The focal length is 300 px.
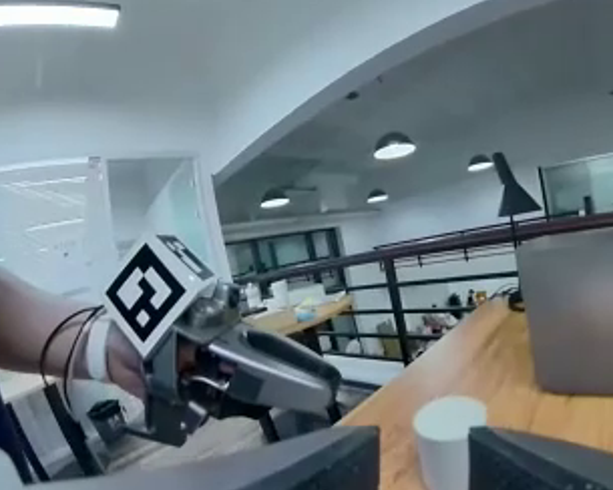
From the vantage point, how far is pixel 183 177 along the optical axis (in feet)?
11.613

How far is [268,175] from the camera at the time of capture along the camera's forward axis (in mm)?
6617

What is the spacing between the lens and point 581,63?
3.167 m

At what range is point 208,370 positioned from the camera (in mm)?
231

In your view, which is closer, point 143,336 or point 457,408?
point 143,336

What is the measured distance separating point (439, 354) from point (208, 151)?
11.190 feet

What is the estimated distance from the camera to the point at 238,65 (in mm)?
2960

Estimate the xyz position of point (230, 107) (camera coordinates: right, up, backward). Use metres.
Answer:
(-0.830, 1.389, -3.152)

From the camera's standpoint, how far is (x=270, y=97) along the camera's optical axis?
2.568 meters

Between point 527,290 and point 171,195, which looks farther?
point 171,195

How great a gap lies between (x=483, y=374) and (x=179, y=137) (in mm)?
3579

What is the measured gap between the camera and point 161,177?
3625 mm

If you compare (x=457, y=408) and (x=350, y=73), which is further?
(x=350, y=73)

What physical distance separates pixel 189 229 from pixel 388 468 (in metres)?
3.583

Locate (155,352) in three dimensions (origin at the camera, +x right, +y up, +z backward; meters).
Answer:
(-0.112, -0.073, -0.217)

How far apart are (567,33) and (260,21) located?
3884mm

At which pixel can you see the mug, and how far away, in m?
[449, 446], 0.226 m

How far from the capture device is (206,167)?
11.251 ft
